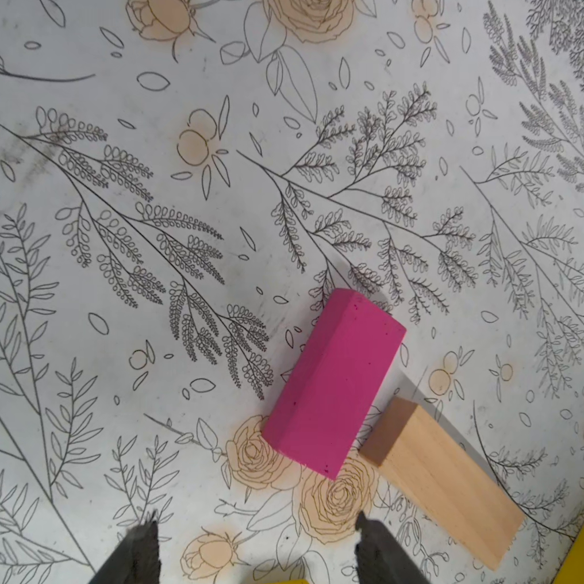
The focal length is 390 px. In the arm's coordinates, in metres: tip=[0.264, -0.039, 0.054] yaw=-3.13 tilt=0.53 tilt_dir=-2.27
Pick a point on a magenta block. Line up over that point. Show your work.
Magenta block: at (335, 385)
Spot straight below the gripper: (201, 458)
Error right in the image ≈ 0.045 m
Error up in the image ≈ 0.023 m
Image right, in the arm's axes = (cos(yaw), sin(yaw)) = (cos(-3.13), sin(-3.13)) = (-1.000, -0.012)
Image up, in the arm's axes = (-sin(yaw), cos(yaw)) = (0.012, -1.000)
Move = error right * image right + error up * image up = 0.045 * (-1.000, -0.012) + 0.023 * (0.012, -1.000) = (-0.045, -0.024) m
New position = tip + move = (0.264, -0.039) + (-0.045, -0.024) = (0.219, -0.063) m
Distance to move = sqrt((-0.045)^2 + (-0.024)^2) = 0.051 m
Already lined up (within 0.02 m)? 0.051 >= 0.02, so no
